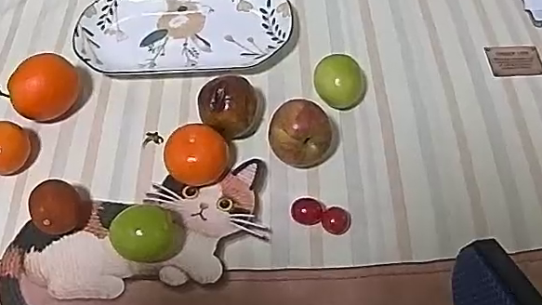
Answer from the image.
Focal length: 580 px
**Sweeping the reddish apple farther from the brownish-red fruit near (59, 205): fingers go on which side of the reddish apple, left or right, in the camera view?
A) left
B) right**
A

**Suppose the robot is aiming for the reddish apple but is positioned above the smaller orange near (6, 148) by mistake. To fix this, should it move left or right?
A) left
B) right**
B

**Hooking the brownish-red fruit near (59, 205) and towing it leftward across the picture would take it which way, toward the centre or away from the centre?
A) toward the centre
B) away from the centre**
B

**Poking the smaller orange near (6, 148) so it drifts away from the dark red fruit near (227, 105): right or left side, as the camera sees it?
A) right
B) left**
A

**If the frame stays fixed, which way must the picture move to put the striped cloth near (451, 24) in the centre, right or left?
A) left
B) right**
A

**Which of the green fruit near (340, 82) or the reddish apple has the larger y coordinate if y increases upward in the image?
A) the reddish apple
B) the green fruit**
B

